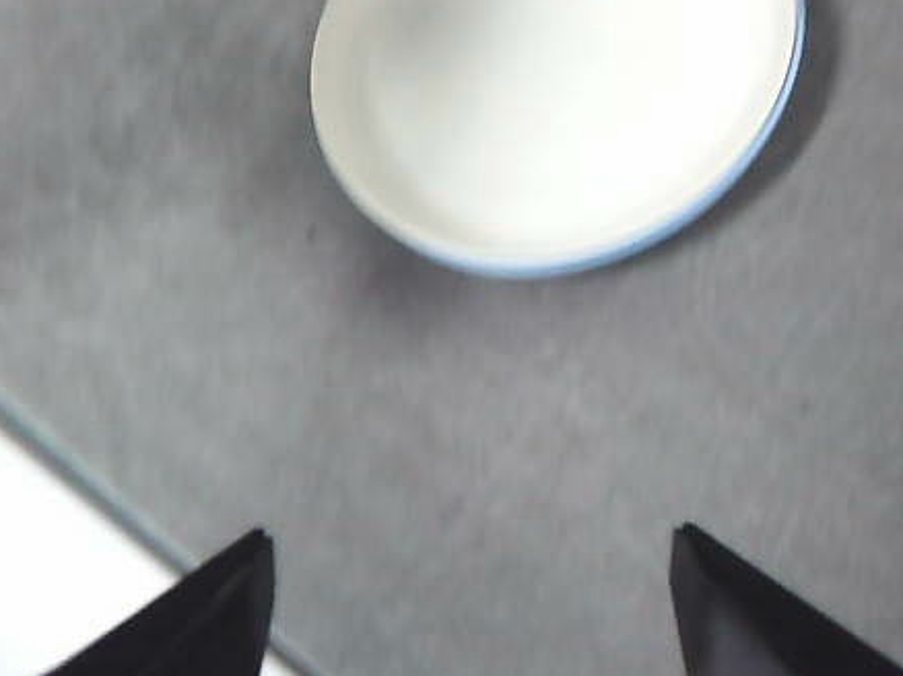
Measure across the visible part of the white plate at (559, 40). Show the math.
Physical size: about 21.4 cm
Edge pixels: (314, 59), (796, 59)
Apparent size = 796 - 314 = 482 px
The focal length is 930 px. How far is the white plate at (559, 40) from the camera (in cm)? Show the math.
Depth = focal length * physical size / apparent size = 930 * 21.4 / 482 = 41.3 cm
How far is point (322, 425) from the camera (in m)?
0.40
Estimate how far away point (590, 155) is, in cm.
38.8
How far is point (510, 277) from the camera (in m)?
0.39
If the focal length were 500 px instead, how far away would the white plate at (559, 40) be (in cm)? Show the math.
Depth = focal length * physical size / apparent size = 500 * 21.4 / 482 = 22.2 cm
